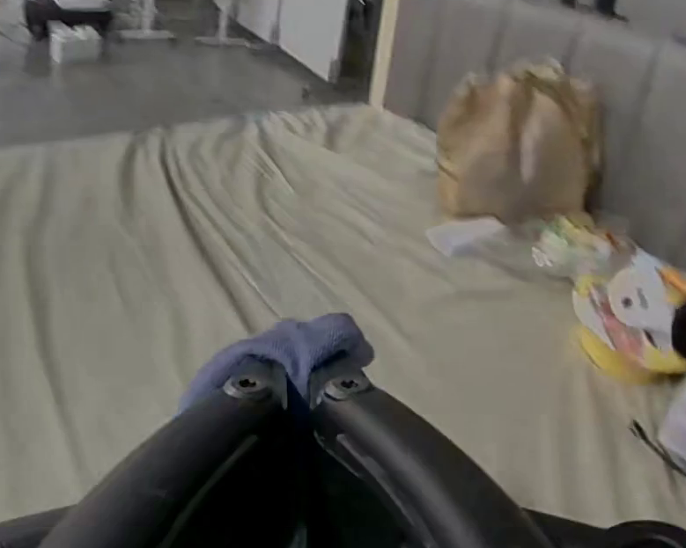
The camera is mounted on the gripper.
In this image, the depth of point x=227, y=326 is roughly 544 mm.
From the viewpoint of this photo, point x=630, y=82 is 712 mm away.
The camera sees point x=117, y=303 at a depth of 533 mm.
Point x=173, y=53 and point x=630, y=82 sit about 3269 mm from each other.
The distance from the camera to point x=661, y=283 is 518 mm.
